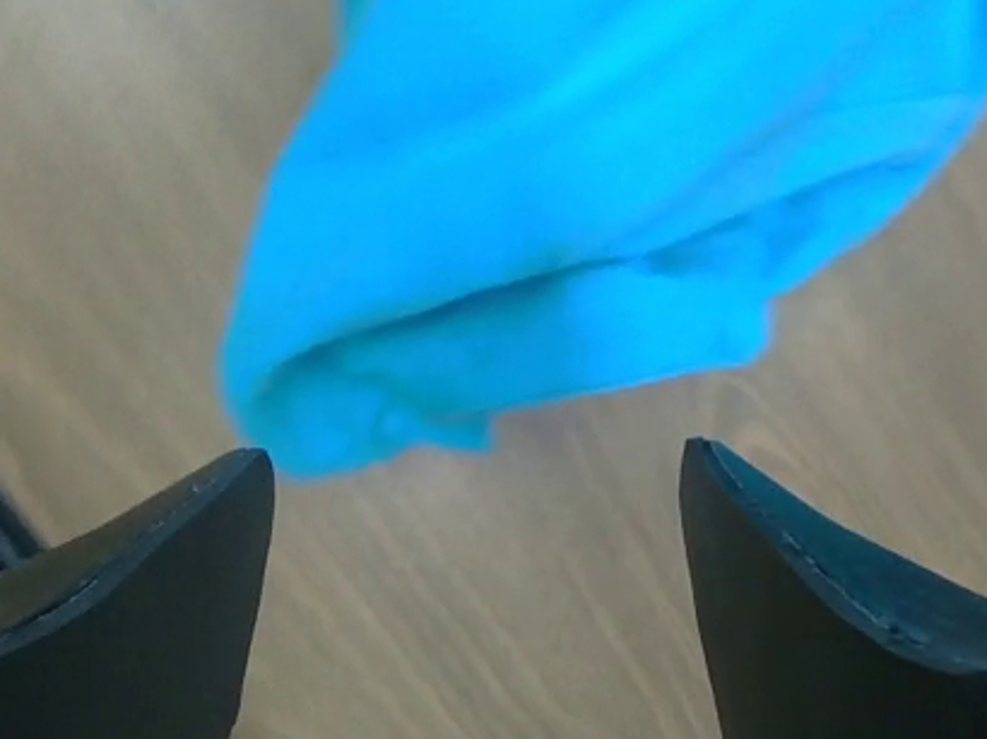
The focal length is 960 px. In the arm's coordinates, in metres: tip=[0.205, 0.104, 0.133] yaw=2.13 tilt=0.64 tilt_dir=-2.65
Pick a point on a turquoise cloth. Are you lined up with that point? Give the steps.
Turquoise cloth: pixel (687, 13)
Spot straight below the gripper: (471, 376)
Gap right in the picture ≈ 0.043 m
Gap up in the picture ≈ 0.072 m
Picture right, in the arm's axes = (cos(yaw), sin(yaw)) = (cos(2.13), sin(2.13)) = (-0.531, 0.848)
Picture up, in the arm's axes = (-sin(yaw), cos(yaw)) = (-0.848, -0.531)
Move = gap right * picture right + gap up * picture up = 0.043 * (-0.531, 0.848) + 0.072 * (-0.848, -0.531) = (-0.084, -0.002) m
Goal = tip + move = (0.205, 0.104) + (-0.084, -0.002) = (0.121, 0.102) m
Length of the move = sqrt((-0.084)^2 + (-0.002)^2) = 0.084 m
Lined up (within 0.02 m)? 0.084 >= 0.02, so no
